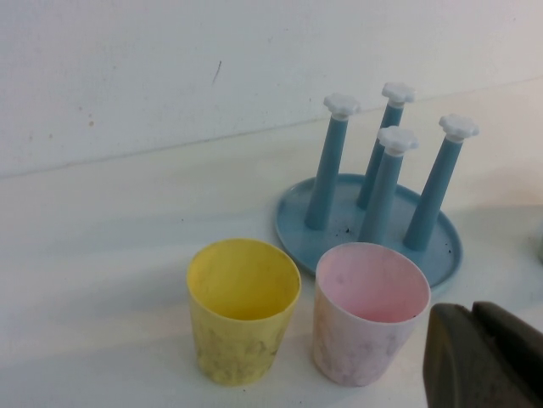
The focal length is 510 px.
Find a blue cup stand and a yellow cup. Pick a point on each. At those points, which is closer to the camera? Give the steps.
Blue cup stand: at (373, 213), depth ≈ 46.6 cm
Yellow cup: at (243, 308), depth ≈ 38.8 cm
Depths: 38.8 < 46.6
Closer: yellow cup
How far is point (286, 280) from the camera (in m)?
0.355
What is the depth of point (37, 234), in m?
0.461
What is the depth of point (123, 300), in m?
0.412
